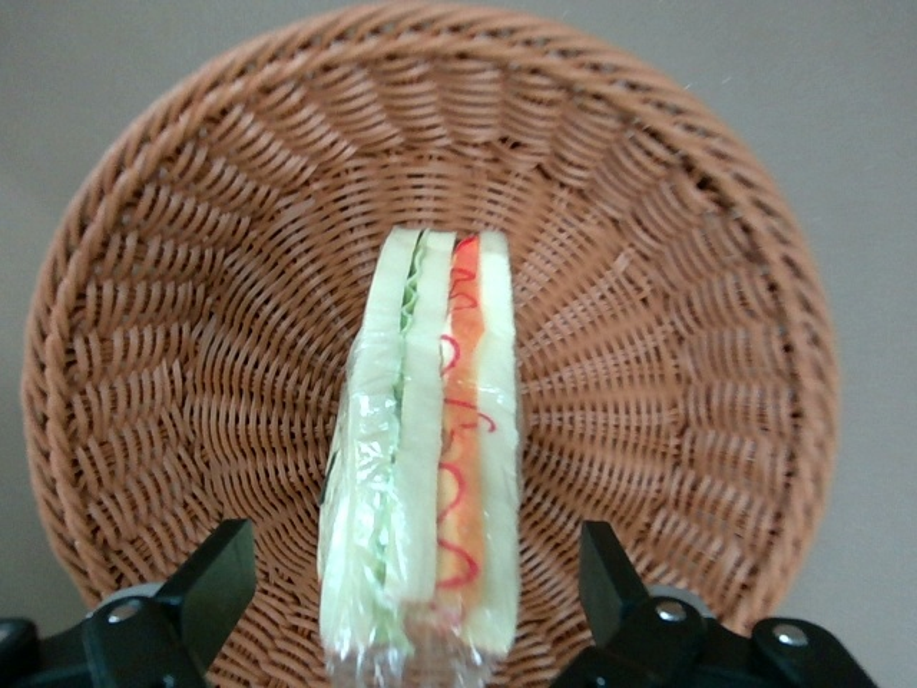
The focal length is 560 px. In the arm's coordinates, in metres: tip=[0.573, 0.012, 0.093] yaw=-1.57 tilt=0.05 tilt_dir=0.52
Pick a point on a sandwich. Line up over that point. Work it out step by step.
Sandwich: pixel (429, 472)
Spot straight below the gripper: (421, 529)
Offset right in the picture ~ 0.004 m
Offset up in the picture ~ 0.021 m
Picture right, in the arm's axes = (cos(yaw), sin(yaw)) = (cos(-1.57), sin(-1.57)) = (0.001, -1.000)
Picture up, in the arm's axes = (-sin(yaw), cos(yaw)) = (1.000, 0.001)
Move = offset right * picture right + offset up * picture up = 0.004 * (0.001, -1.000) + 0.021 * (1.000, 0.001) = (0.021, -0.004) m
New position = tip + move = (0.573, 0.012) + (0.021, -0.004) = (0.594, 0.008) m
Length of the move = sqrt(0.021**2 + (-0.004)**2) = 0.021 m
Already lined up (within 0.02 m)? 0.021 >= 0.02, so no
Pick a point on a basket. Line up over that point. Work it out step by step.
Basket: pixel (171, 288)
Spot straight below the gripper: (421, 529)
Offset right in the picture ~ -0.105 m
Offset up in the picture ~ 0.070 m
Picture right, in the arm's axes = (cos(yaw), sin(yaw)) = (cos(-1.57), sin(-1.57)) = (0.001, -1.000)
Picture up, in the arm's axes = (-sin(yaw), cos(yaw)) = (1.000, 0.001)
Move = offset right * picture right + offset up * picture up = -0.105 * (0.001, -1.000) + 0.070 * (1.000, 0.001) = (0.070, 0.105) m
New position = tip + move = (0.573, 0.012) + (0.070, 0.105) = (0.643, 0.117) m
Length of the move = sqrt(0.070**2 + 0.105**2) = 0.126 m
Already lined up (within 0.02 m)? 0.126 >= 0.02, so no
